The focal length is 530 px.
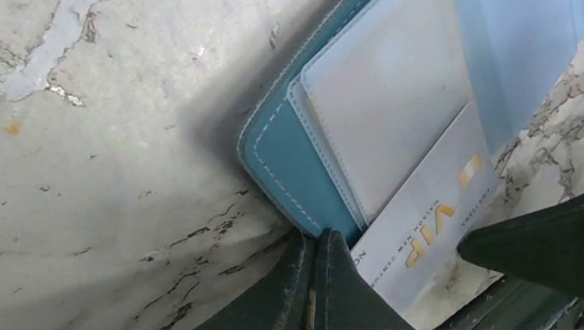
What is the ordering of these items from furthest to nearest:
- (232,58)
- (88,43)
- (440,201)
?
(440,201) → (232,58) → (88,43)

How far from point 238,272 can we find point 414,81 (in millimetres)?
72

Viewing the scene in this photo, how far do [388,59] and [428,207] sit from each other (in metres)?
0.057

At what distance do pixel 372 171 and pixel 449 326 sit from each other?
11.8 centimetres

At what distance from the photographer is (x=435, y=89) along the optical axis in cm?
15.7

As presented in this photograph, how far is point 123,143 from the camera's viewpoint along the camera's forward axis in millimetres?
110

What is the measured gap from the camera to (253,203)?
0.137 metres

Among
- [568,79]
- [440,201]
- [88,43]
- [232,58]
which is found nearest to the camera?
[88,43]

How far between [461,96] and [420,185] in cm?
3.2

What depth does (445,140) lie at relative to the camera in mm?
167

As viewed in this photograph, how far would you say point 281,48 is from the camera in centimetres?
12.8

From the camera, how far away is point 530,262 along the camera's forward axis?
205 mm

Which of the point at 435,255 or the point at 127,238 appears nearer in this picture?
the point at 127,238

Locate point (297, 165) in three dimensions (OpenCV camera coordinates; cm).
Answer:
(0.2, 0.0, 13.0)

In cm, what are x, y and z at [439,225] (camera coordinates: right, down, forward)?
(5.2, 2.1, 18.3)

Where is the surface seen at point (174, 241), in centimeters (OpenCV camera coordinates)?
(-2.6, 1.8, 12.5)

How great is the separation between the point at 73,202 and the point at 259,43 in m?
0.052

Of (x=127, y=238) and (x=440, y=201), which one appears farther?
(x=440, y=201)

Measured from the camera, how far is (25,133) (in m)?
0.098

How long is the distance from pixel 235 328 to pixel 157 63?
0.186 feet

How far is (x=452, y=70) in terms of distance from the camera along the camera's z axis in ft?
0.525

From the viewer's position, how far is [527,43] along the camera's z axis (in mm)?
184
